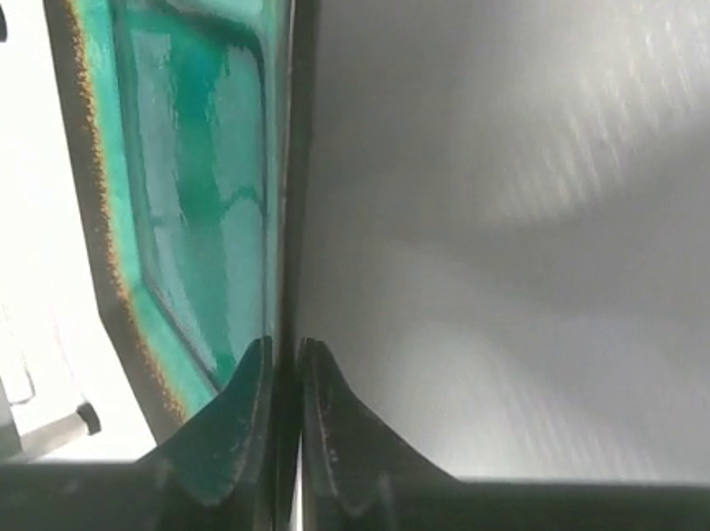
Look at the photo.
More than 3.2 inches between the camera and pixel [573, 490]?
No

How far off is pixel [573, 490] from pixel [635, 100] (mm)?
97 millimeters

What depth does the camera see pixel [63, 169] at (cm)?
32.2 centimeters

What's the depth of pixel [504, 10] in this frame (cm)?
12.7 centimeters

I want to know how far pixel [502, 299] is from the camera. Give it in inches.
5.8 inches

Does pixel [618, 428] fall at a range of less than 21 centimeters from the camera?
Yes

